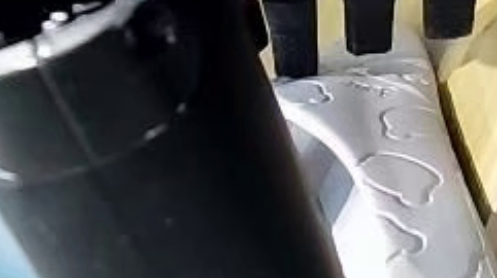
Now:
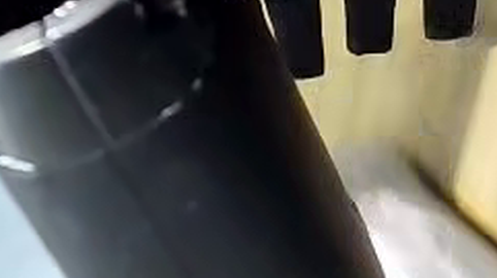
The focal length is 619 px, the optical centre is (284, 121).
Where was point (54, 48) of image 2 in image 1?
moved
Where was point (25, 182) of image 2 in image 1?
on the gripper
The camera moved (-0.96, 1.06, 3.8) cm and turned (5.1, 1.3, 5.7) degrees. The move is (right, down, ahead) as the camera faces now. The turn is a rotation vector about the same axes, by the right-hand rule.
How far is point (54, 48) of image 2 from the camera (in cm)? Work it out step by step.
Same point in image 1: it moved, so can't triangulate
Depth by eye ~ 5.4 cm
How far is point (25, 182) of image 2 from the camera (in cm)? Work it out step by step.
Same point in image 1: it moves with the camera, so can't triangulate
Depth by eye ~ 6.3 cm
